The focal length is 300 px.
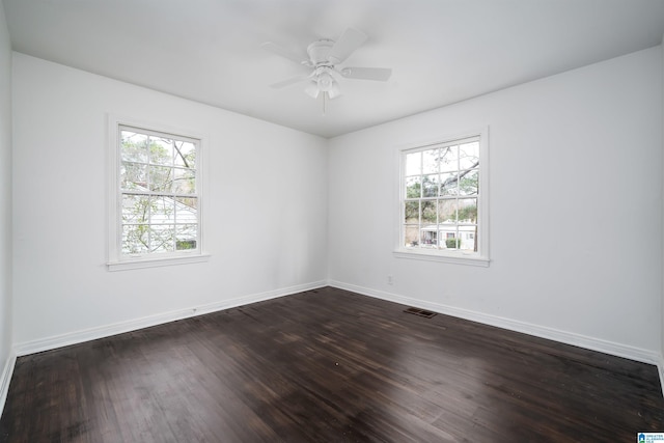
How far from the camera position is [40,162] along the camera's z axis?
2875mm

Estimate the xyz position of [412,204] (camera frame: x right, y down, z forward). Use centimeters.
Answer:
(122, -25, 449)

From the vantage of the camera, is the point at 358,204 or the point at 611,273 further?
the point at 358,204

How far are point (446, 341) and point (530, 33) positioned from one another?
291 cm

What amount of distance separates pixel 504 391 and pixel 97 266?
4001 mm

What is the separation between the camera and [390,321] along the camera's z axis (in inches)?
146

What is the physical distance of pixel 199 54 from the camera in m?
2.77

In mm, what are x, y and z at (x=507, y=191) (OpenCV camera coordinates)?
(2058, -352, 3475)

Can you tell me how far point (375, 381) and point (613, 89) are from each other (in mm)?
3477

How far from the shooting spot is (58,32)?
8.09ft

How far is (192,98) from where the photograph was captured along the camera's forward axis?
379 centimetres

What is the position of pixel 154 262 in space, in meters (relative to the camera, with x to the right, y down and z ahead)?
(-2.13, 0.50, 3.55)

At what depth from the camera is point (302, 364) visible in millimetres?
2617

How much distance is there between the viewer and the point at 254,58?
2.82m

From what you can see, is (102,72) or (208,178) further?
(208,178)

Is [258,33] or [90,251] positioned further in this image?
[90,251]

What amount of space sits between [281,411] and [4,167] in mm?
2870

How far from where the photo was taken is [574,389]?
2229mm

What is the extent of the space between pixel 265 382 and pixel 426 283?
2.67 m

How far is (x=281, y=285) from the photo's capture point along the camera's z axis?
4902 millimetres

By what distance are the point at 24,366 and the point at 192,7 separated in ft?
10.7

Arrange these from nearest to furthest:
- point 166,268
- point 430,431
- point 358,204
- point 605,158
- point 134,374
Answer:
point 430,431
point 134,374
point 605,158
point 166,268
point 358,204

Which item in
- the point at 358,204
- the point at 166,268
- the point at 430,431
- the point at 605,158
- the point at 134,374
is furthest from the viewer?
the point at 358,204
